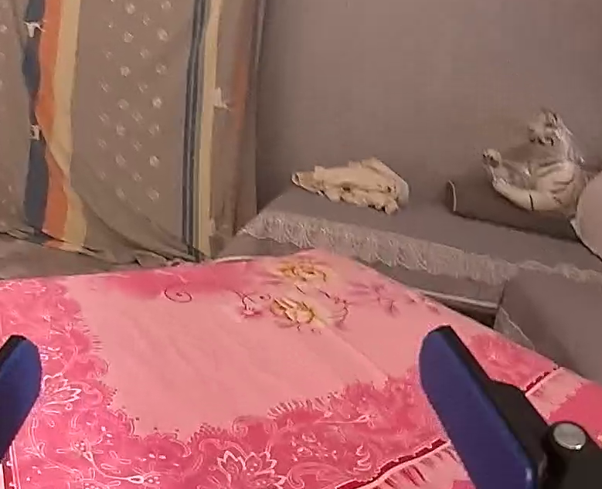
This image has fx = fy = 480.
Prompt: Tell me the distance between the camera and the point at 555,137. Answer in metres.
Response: 2.09 m.

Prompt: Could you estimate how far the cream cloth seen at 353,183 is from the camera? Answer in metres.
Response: 2.09 m.

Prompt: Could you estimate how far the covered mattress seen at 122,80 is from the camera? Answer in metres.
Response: 2.06 m.

